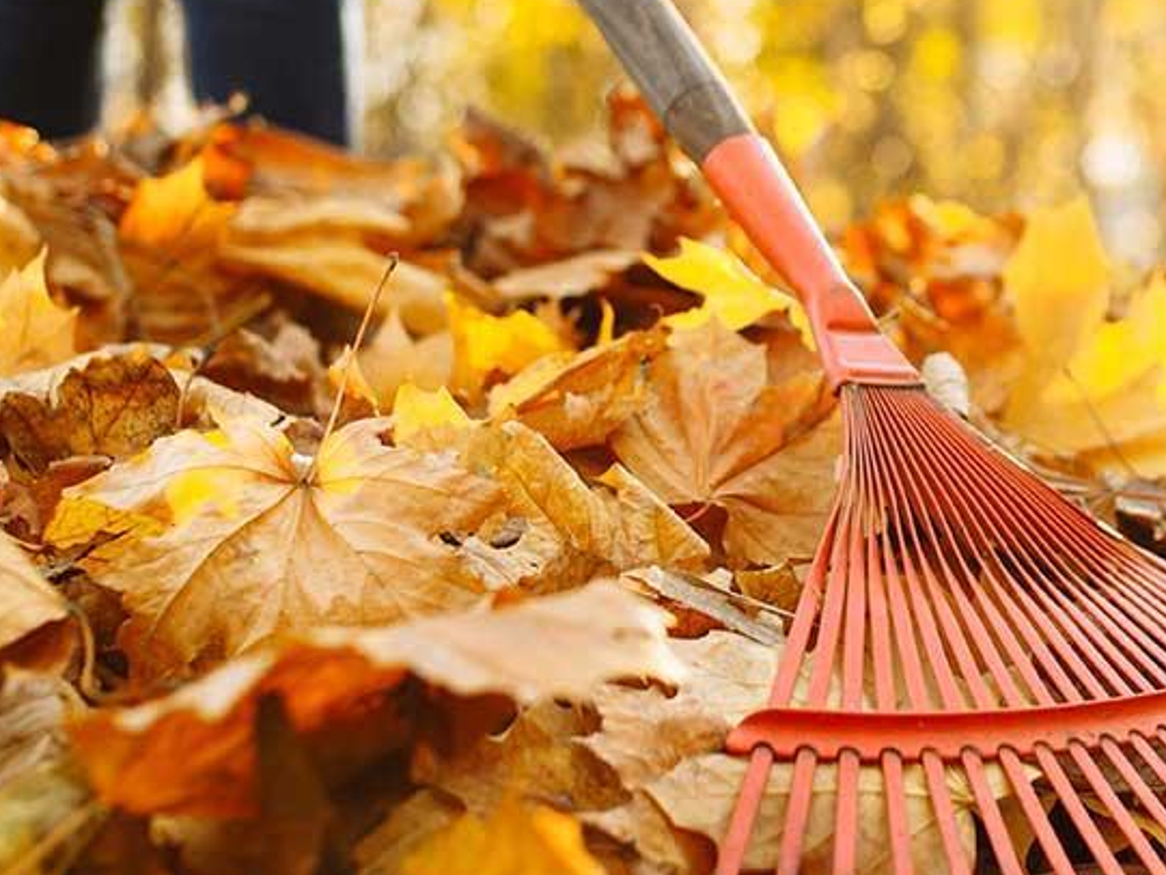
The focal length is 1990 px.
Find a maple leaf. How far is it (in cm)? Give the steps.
Location: (350, 682)
Endpoints: (80, 759), (658, 615)
Size in the image = sqrt((658 - 80)**2 + (759 - 615)**2) = 596 px
True size ~ 16.1 cm
Distance from the camera = focal length * true size / size in the image = 1990 * 16.1 / 596 = 53.8 cm
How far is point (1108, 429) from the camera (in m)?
0.980
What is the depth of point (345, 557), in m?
0.670
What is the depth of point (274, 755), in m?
0.552
